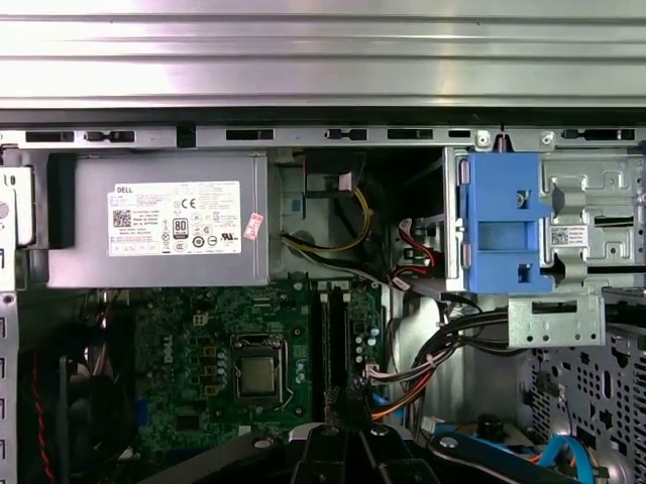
Input: Compute the position of the cpu socket relative to the camera in centimetres. Axis convention: x right, y down, z forward.
Output: (-5.9, 10.1, 37.3)
